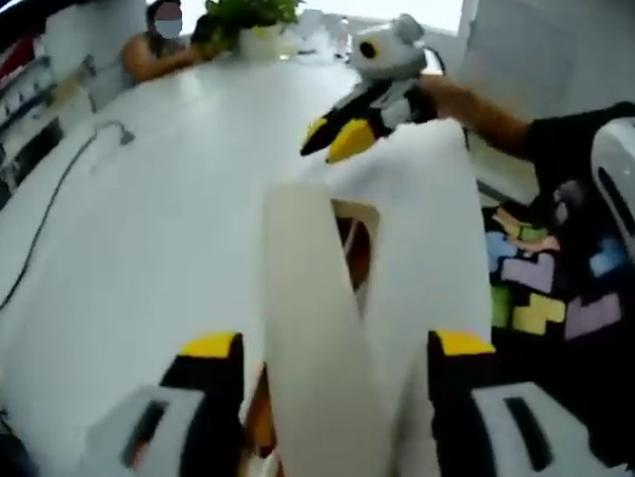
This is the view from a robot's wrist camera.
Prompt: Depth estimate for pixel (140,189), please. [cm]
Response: It's 27 cm away.

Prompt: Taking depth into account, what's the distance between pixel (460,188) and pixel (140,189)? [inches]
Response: They're about 16 in apart.

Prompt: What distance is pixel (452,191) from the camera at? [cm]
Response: That's 25 cm.

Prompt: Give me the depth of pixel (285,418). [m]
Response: Pixel (285,418) sits about 0.10 m away.

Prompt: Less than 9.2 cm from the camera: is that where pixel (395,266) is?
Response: No

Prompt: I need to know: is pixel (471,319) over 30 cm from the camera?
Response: No

